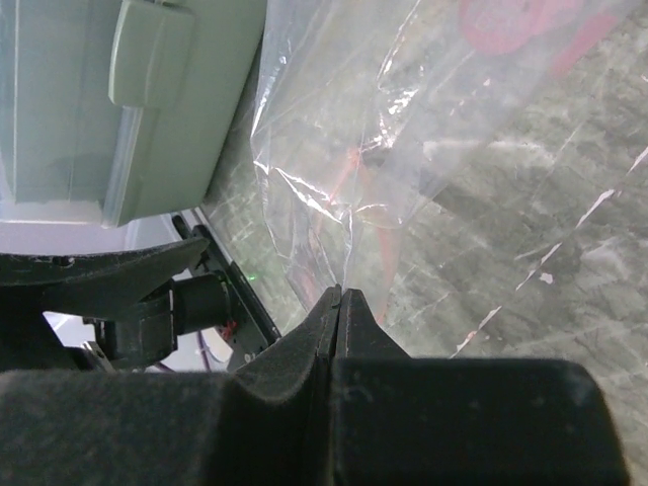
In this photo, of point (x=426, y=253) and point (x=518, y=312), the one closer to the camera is point (x=518, y=312).
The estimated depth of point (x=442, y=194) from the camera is 305 mm.
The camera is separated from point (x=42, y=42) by 351 mm.
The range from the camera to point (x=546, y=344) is 261 mm.
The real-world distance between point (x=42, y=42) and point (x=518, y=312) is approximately 401 mm.
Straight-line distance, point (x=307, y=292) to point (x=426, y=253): 151 mm.
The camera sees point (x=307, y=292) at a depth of 435 mm.
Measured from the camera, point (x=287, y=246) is 451 mm away.
